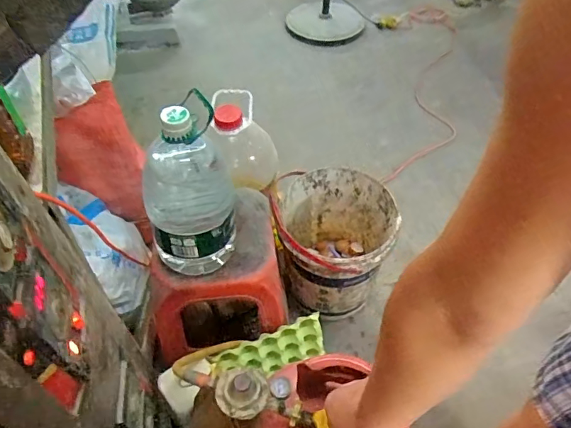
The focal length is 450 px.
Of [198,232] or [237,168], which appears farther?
[237,168]

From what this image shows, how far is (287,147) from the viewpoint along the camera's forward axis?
1869 millimetres

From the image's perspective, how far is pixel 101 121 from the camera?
103.5 centimetres

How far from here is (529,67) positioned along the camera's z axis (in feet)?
0.747

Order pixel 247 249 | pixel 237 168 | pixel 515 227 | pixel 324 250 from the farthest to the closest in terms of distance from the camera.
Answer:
pixel 324 250 > pixel 237 168 > pixel 247 249 > pixel 515 227

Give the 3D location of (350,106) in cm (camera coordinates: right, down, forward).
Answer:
(30.3, -50.1, 210.9)

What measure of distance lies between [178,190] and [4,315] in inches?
17.57

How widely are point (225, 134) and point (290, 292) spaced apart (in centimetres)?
50.8

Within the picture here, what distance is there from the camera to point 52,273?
1.576 ft

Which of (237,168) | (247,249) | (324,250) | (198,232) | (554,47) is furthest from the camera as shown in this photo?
(324,250)

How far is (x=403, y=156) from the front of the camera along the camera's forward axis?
6.294ft

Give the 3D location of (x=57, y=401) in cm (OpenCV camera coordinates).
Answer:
(-23.6, 19.4, 45.8)

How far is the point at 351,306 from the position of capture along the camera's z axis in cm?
137.2

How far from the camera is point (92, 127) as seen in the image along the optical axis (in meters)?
1.024

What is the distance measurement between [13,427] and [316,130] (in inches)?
68.51

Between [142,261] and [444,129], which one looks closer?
[142,261]

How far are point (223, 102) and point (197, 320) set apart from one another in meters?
0.610

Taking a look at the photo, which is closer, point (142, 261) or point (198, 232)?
point (198, 232)

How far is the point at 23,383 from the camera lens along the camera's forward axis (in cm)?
39.1

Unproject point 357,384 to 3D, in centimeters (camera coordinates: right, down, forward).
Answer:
(10.1, 23.8, 63.2)

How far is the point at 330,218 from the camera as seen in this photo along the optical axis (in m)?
1.464

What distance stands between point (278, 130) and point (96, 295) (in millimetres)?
1474

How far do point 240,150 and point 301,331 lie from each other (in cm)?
55.1
